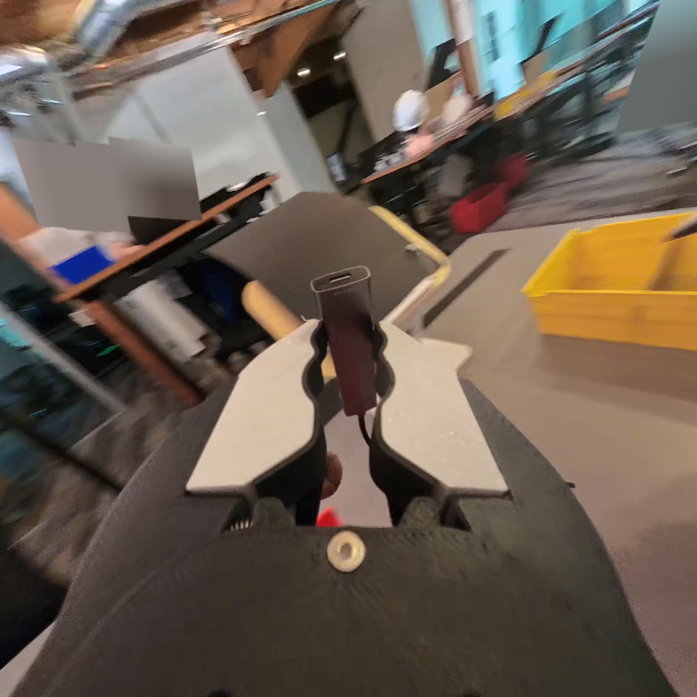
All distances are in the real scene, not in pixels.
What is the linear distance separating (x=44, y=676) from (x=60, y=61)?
4019 mm

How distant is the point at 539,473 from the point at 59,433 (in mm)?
5728

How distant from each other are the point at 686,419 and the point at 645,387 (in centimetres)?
5.6

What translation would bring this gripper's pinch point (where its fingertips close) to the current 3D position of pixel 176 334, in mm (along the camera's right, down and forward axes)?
(-2153, -165, 3519)

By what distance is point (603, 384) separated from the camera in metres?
0.418

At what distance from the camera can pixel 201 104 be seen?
3810mm

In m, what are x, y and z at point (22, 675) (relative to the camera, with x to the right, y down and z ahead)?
(-0.567, 0.568, 0.508)

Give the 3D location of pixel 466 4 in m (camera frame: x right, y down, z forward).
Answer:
(1.338, -3.907, 3.321)

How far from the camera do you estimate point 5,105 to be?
6.920ft

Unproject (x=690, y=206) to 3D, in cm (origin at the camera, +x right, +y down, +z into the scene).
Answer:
(194.9, -81.2, 166.7)

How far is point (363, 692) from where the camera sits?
0.036 m

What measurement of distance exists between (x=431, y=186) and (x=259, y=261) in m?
5.025

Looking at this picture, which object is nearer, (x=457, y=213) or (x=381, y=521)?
(x=381, y=521)

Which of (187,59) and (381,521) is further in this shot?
(187,59)

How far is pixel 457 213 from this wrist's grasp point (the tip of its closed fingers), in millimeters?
3117

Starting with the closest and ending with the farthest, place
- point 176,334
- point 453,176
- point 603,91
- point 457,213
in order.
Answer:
point 457,213
point 453,176
point 176,334
point 603,91

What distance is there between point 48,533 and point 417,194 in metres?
4.155

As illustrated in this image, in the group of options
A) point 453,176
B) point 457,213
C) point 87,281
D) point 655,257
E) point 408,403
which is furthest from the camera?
point 453,176

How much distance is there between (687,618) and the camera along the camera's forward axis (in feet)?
0.788

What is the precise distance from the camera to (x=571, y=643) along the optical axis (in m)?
0.040

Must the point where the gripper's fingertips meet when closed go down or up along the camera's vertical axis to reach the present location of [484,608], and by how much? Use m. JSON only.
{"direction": "down", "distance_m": 0.049}

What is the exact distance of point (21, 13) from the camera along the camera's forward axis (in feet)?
8.159

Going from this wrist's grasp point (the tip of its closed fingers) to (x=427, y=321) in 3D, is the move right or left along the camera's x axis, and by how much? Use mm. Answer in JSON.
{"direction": "right", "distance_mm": 204}

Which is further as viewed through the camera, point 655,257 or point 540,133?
point 540,133

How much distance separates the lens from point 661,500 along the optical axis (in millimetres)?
300

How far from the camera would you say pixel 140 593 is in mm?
45

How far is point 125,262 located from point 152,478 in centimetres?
166.0
